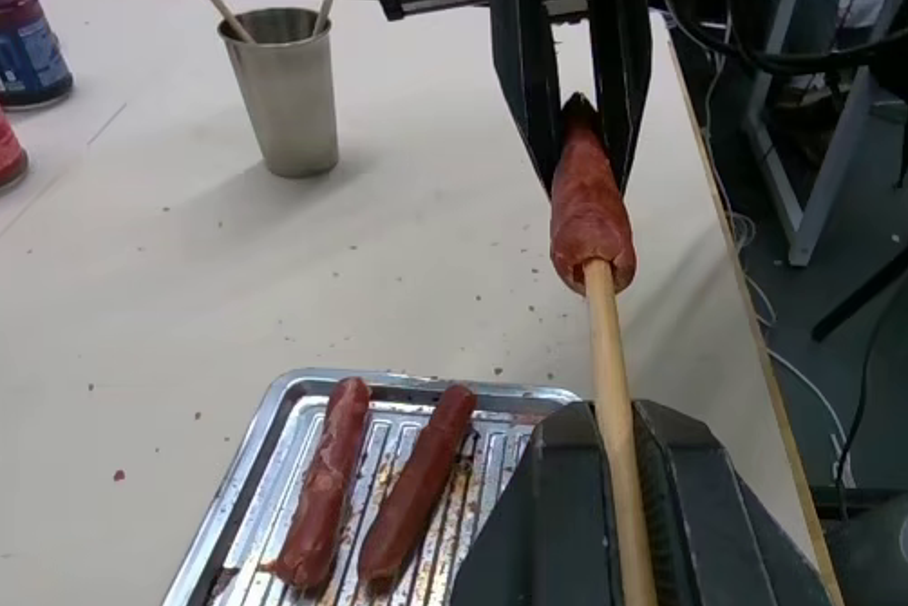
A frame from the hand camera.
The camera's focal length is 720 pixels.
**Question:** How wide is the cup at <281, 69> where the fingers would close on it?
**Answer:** About 2.0 in, judging by the image.

